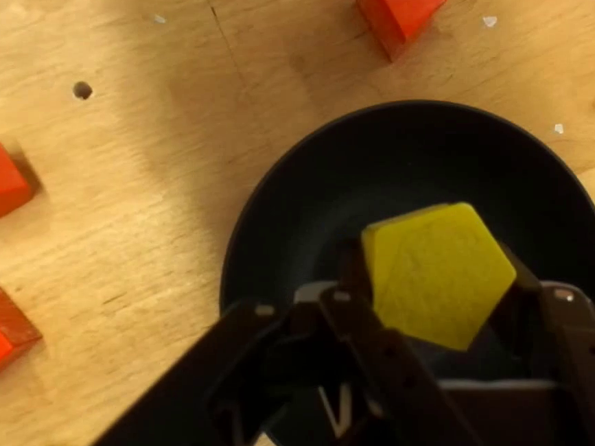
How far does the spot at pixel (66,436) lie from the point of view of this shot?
270 millimeters

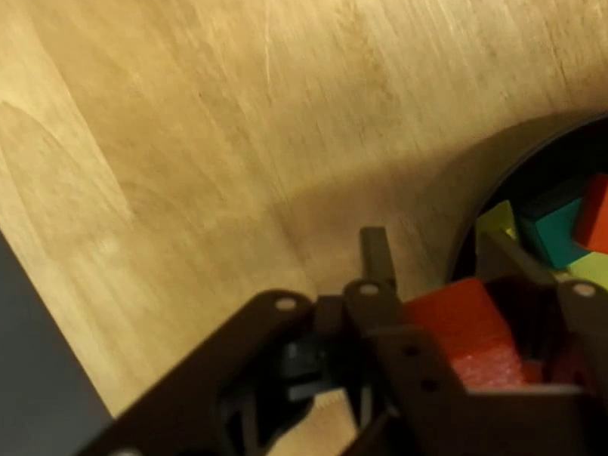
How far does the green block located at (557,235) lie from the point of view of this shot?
250 millimeters

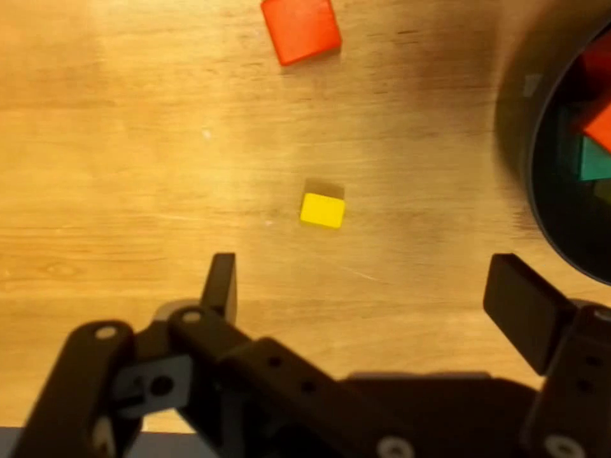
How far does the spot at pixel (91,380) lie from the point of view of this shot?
88 millimeters

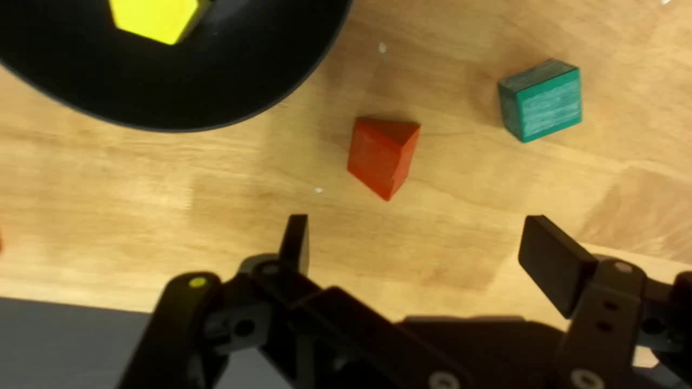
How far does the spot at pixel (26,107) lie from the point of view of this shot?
239 millimeters

